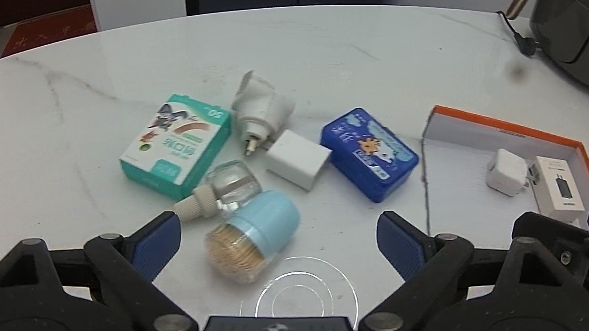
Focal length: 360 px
**Please tell me the depth of the white charger cube seen at (296, 159) as seen from the camera.**
Estimated at 32.7 centimetres.

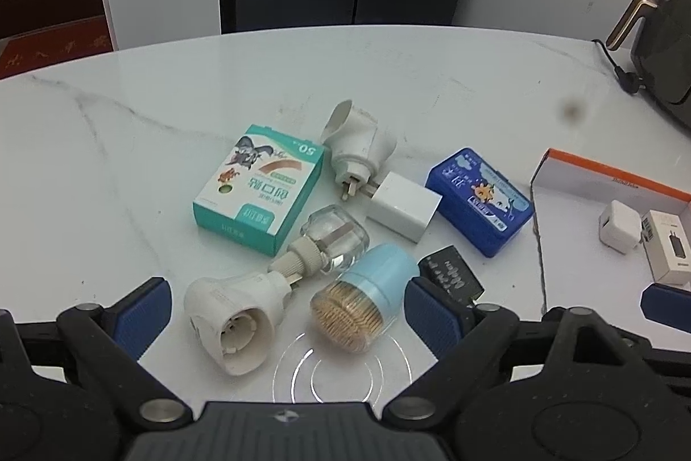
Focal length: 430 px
**Please tell me the depth of the teal carton as seen from the camera.**
Estimated at 32.0 centimetres.

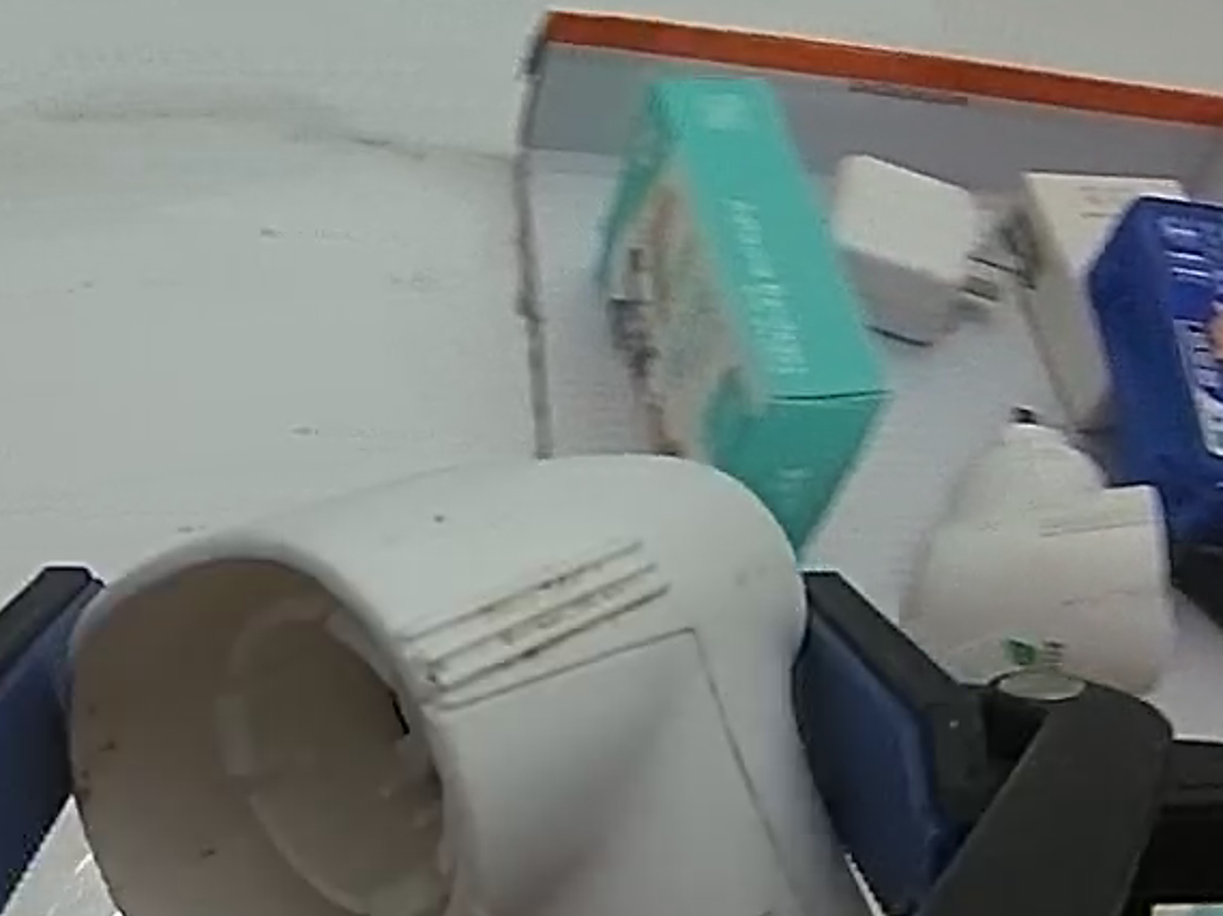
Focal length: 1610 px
**Please tell me the depth of the white plastic elbow fitting seen at (374, 841) as seen from the camera.**
Estimated at 13.0 centimetres.

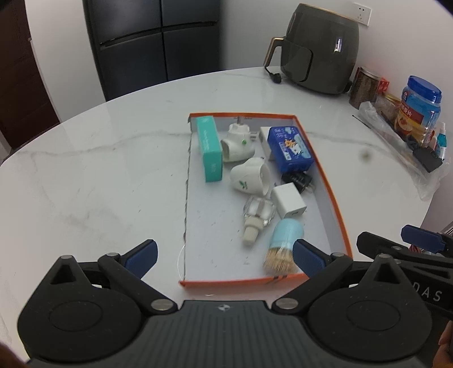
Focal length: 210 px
**Please tell me the depth of the teal rectangular carton as seen from the camera.**
Estimated at 32.7 centimetres.

